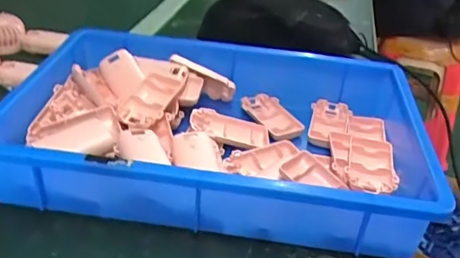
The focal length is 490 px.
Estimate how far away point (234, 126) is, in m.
0.566
